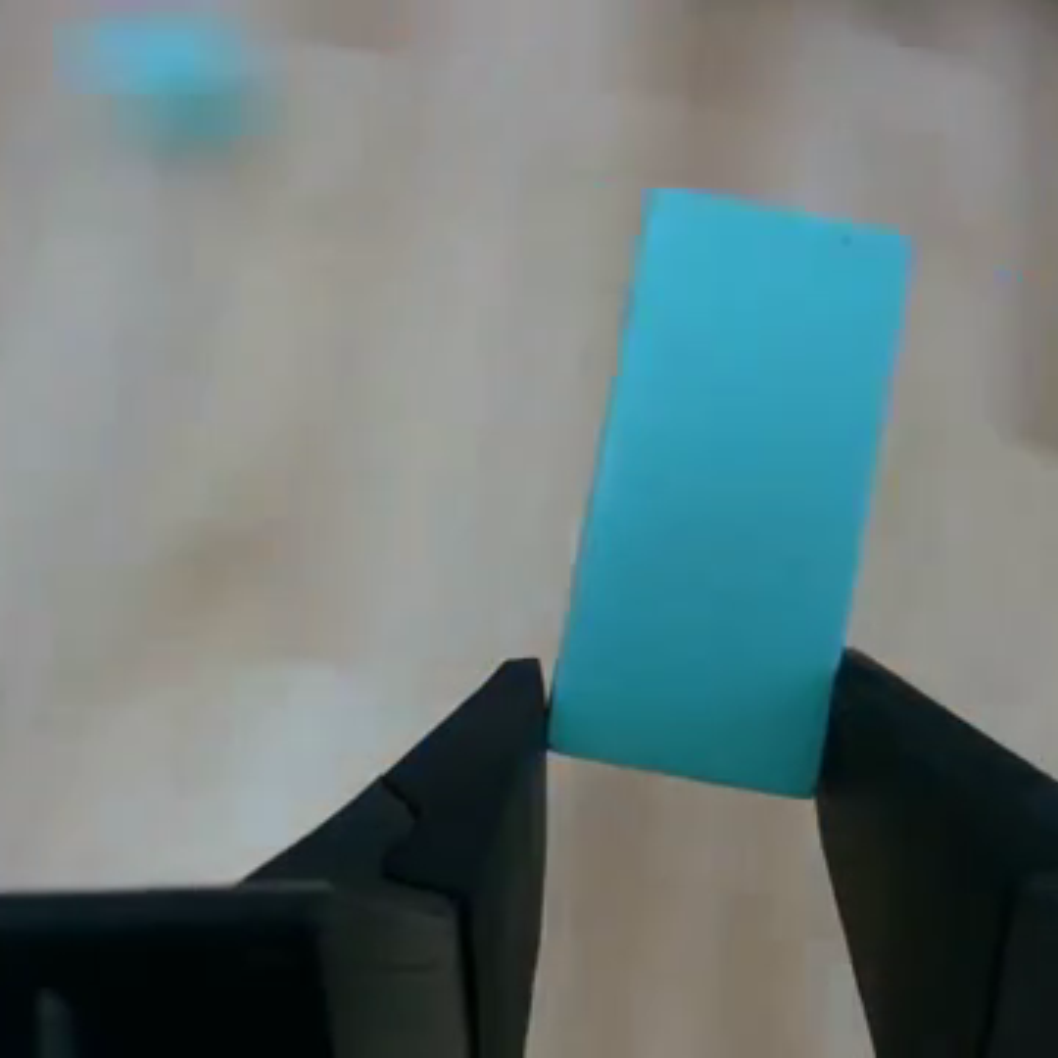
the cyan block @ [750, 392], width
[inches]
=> 1.1 inches.
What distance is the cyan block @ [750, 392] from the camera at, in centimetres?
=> 9.9 centimetres.
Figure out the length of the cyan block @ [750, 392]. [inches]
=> 2.3 inches.
